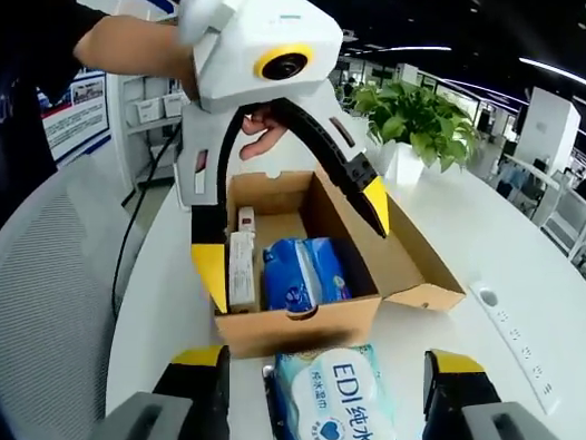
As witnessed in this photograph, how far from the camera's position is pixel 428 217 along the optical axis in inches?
19.26

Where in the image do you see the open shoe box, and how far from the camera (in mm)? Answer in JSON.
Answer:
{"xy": [294, 326], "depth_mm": 197}

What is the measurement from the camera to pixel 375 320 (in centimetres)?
27.2

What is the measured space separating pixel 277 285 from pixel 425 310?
0.212 metres

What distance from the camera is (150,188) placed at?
7.471 ft

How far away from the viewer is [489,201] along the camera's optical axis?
2.061 feet

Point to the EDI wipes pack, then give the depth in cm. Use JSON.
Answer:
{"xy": [338, 419], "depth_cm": 12.4}

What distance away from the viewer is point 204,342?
0.787ft

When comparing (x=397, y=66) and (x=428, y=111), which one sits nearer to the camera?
(x=428, y=111)

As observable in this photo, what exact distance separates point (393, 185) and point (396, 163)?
6.6 centimetres

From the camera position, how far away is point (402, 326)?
260 millimetres

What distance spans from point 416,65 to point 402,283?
22.202 ft

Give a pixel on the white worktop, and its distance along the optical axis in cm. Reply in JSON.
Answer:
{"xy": [495, 244], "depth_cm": 41.5}

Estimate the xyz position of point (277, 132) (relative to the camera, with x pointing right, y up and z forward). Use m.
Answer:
(-0.013, 0.070, 0.177)

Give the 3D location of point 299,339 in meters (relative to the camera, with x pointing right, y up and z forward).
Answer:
(0.003, -0.117, 0.212)

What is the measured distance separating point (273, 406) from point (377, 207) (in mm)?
212

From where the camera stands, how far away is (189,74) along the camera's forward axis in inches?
4.93

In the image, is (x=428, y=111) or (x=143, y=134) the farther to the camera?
(x=143, y=134)

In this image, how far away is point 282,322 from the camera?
0.191 metres

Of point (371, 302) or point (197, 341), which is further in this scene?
point (197, 341)
